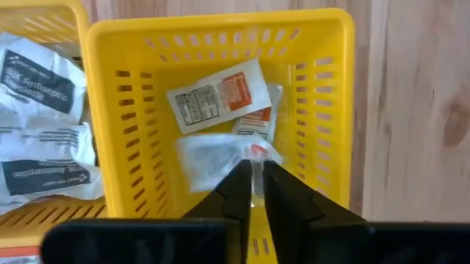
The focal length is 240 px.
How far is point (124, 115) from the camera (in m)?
0.122
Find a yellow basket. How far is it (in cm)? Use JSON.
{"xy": [322, 110], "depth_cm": 12.4}
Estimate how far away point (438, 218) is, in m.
0.185
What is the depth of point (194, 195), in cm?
17.1
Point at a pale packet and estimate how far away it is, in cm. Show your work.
Pixel: (209, 158)
Edges: (182, 168), (267, 142)
Span in pixels = √((267 - 182)² + (168 - 142)²) = 89 px
Physical span ≈ 6.2 cm
Distance from the camera = focal length · physical span / span in pixels = 240 · 6.2 / 89 = 16.7 cm
